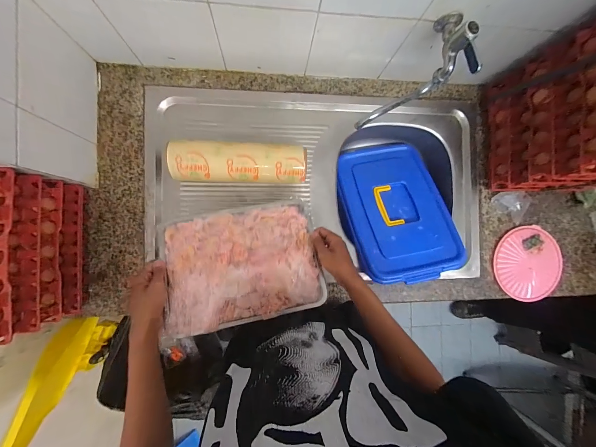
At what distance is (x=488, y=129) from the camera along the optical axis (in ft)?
2.276

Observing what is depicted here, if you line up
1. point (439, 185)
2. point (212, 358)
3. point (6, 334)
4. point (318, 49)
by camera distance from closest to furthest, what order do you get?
point (6, 334) → point (318, 49) → point (439, 185) → point (212, 358)

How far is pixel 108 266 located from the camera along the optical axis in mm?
613

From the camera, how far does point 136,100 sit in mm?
624

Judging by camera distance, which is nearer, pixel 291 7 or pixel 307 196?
pixel 291 7

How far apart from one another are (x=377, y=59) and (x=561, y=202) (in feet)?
2.202

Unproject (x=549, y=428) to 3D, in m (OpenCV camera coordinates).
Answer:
(1.582, 1.294, 1.610)

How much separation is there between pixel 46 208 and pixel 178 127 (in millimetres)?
325

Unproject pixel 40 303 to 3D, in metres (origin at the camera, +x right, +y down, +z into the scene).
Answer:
(-0.491, 0.152, 0.489)

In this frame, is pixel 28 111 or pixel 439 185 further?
pixel 439 185

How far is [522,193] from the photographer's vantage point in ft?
2.375

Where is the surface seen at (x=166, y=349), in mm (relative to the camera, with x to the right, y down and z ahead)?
(-510, 490, 993)

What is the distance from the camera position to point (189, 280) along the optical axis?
19.66 inches

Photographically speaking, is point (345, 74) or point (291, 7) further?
point (345, 74)

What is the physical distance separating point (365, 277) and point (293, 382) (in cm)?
41.0

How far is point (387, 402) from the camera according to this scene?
0.303 metres

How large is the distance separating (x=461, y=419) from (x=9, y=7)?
0.902 m

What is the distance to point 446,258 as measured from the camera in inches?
25.98

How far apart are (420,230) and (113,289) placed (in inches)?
31.11

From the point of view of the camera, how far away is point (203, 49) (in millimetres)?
609

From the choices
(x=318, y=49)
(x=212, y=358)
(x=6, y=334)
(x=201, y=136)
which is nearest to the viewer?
(x=6, y=334)

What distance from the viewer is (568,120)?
51.7cm

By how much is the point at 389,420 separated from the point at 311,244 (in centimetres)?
33.9
